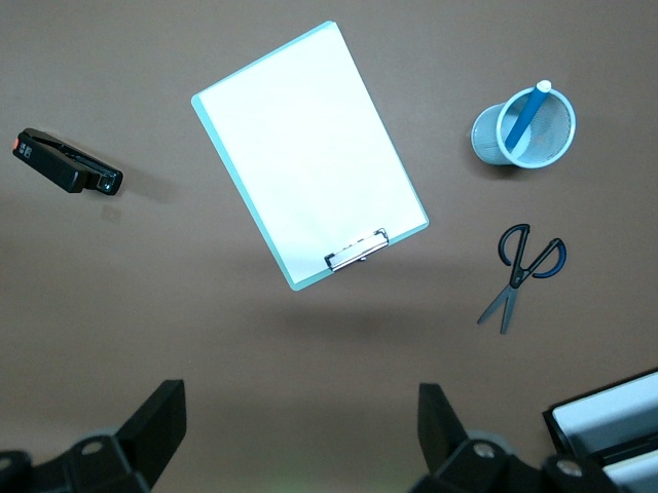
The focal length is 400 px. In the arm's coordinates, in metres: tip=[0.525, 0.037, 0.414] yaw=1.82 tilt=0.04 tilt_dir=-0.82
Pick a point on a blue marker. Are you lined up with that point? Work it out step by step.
Blue marker: pixel (542, 87)
Where the gripper would land: (330, 251)
Error right in the image ≈ 0.234 m
Error up in the image ≈ 0.192 m
Image right, in the arm's axes = (cos(yaw), sin(yaw)) = (cos(1.82), sin(1.82)) = (-0.247, 0.969)
Image up, in the arm's axes = (-sin(yaw), cos(yaw)) = (-0.969, -0.247)
Move = error right * image right + error up * image up = 0.234 * (-0.247, 0.969) + 0.192 * (-0.969, -0.247) = (-0.244, 0.179) m
New position = tip + move = (0.525, 0.037) + (-0.244, 0.179) = (0.281, 0.216) m
Distance to move = sqrt((-0.244)^2 + 0.179^2) = 0.303 m
Lined up (within 0.02 m)? 0.303 >= 0.02, so no
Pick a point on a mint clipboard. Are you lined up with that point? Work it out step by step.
Mint clipboard: pixel (293, 125)
Where the gripper would land: (330, 251)
Error right in the image ≈ -0.048 m
Error up in the image ≈ 0.176 m
Image right, in the arm's axes = (cos(yaw), sin(yaw)) = (cos(1.82), sin(1.82)) = (-0.247, 0.969)
Image up, in the arm's axes = (-sin(yaw), cos(yaw)) = (-0.969, -0.247)
Move = error right * image right + error up * image up = -0.048 * (-0.247, 0.969) + 0.176 * (-0.969, -0.247) = (-0.159, -0.090) m
New position = tip + move = (0.525, 0.037) + (-0.159, -0.090) = (0.366, -0.053) m
Distance to move = sqrt((-0.159)^2 + (-0.090)^2) = 0.183 m
Lined up (within 0.02 m)? 0.183 >= 0.02, so no
